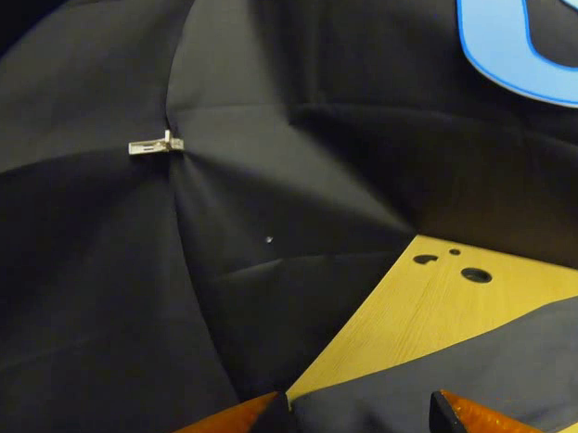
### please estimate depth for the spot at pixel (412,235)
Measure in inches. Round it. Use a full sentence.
Relative to the camera, the spot at pixel (412,235) sits at a depth of 23 in.

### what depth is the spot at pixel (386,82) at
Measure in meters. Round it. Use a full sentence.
The distance from the camera to the spot at pixel (386,82) is 0.45 m.

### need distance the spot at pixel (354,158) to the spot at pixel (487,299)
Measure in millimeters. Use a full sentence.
The vector from the spot at pixel (354,158) to the spot at pixel (487,299) has a length of 374 mm.

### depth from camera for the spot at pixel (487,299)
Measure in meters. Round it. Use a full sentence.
The spot at pixel (487,299) appears at a camera distance of 0.34 m.

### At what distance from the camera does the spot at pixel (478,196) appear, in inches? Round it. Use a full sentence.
Relative to the camera, the spot at pixel (478,196) sits at a depth of 18 in.

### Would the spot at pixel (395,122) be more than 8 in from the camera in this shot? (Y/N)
Y

